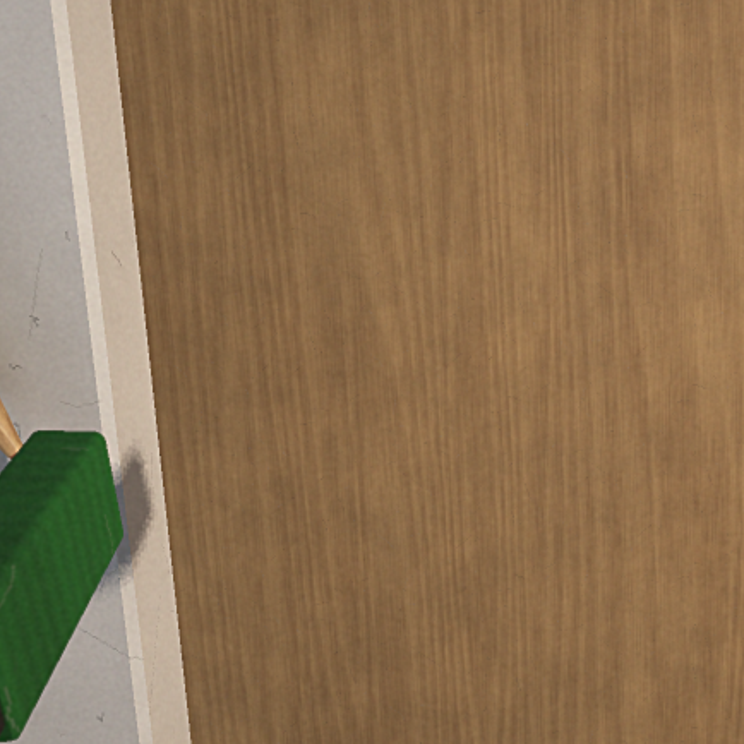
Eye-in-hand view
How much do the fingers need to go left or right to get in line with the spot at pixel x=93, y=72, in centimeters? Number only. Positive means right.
-6.8
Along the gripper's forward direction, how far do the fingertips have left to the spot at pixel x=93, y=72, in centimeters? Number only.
8.7
